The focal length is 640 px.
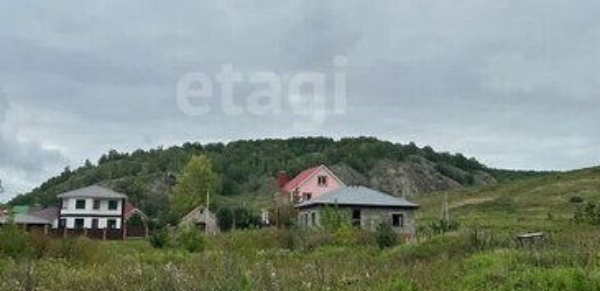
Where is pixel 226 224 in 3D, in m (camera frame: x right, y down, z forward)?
(-7.47, 7.93, 63.69)

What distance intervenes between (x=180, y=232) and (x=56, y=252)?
30.7 feet

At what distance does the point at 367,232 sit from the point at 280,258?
1172cm

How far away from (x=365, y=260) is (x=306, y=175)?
50.6 meters

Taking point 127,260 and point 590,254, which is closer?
point 590,254

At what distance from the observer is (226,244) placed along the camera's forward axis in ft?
88.5

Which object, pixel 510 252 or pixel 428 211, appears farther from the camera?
pixel 428 211

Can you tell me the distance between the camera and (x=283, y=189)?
221 feet

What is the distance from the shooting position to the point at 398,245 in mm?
22187

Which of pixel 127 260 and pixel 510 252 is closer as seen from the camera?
pixel 510 252

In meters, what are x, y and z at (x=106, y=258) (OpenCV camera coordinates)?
(-5.75, 3.36, 18.60)

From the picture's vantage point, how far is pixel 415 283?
10.1m

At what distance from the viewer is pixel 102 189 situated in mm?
62962

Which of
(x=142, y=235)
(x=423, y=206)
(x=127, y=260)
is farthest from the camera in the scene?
(x=423, y=206)

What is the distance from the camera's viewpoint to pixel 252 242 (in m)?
27.7

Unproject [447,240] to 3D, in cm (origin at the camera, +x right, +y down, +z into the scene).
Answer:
(429, 279, 1893)

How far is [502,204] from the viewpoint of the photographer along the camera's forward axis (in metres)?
64.5

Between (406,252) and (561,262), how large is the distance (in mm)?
7334

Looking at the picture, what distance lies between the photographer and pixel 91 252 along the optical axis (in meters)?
19.3

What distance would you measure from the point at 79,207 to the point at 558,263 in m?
57.4

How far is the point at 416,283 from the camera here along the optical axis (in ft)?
33.1

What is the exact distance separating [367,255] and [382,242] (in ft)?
21.1

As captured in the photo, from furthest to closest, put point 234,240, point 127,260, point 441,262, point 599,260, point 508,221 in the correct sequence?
point 508,221 > point 234,240 > point 127,260 > point 441,262 > point 599,260
